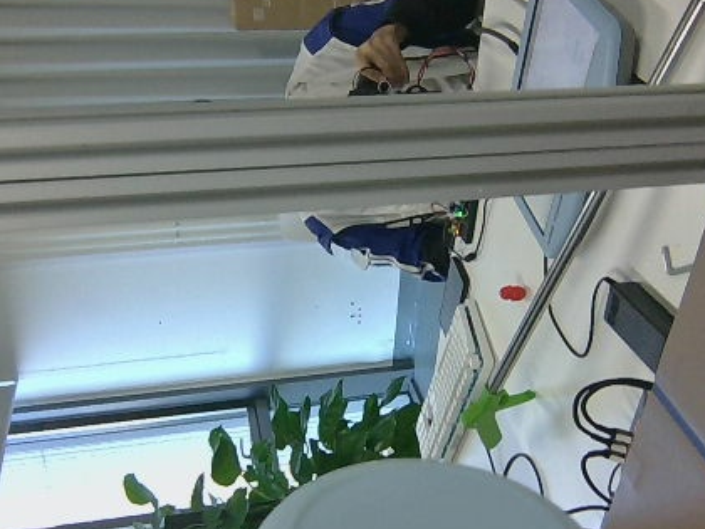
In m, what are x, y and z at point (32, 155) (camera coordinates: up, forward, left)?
(0.059, 0.423, 0.172)

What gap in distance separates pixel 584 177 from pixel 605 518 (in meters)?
0.42

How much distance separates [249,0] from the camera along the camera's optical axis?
9.073 ft

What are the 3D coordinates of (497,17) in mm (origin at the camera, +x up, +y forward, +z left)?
(348, 1118, -205)

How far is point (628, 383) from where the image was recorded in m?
0.75

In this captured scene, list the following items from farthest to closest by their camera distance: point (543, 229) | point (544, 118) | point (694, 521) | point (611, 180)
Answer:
point (543, 229)
point (694, 521)
point (611, 180)
point (544, 118)

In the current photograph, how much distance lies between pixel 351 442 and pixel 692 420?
8.030ft

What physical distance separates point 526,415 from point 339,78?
2.475 feet

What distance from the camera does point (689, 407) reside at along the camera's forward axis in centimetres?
62.1

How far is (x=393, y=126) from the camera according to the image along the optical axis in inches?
18.10

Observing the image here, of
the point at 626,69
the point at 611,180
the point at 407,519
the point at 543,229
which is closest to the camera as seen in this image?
the point at 407,519

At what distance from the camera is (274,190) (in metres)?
0.46

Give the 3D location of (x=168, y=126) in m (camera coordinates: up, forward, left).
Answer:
(0.075, 0.431, 0.101)

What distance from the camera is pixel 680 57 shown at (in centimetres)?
68.2

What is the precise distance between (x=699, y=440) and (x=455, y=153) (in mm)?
325

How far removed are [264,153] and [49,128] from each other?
0.378ft

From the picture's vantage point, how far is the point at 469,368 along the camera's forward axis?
1.25 meters

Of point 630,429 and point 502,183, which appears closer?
point 502,183

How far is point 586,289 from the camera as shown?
3.012ft

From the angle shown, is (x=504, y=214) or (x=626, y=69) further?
(x=504, y=214)

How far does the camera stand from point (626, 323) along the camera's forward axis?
789mm

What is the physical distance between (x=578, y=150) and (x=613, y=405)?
43.8cm

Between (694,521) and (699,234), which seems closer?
(694,521)
